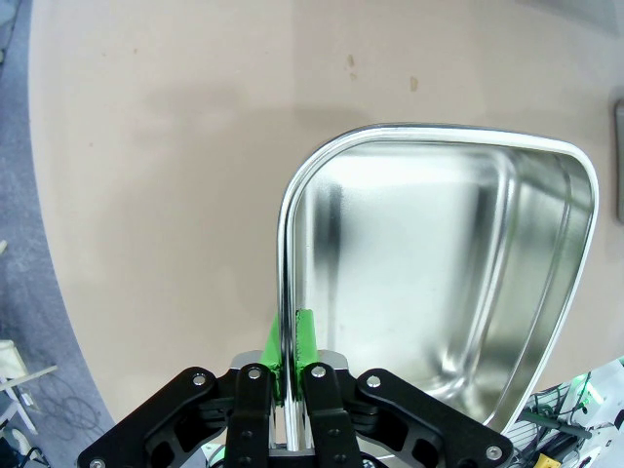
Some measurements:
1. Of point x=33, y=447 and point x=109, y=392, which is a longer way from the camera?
point x=33, y=447
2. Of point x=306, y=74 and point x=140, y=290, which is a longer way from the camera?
point x=140, y=290
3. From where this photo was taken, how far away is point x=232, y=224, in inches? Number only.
12.1
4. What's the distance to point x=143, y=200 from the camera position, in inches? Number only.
11.7
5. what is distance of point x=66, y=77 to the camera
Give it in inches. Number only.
10.0
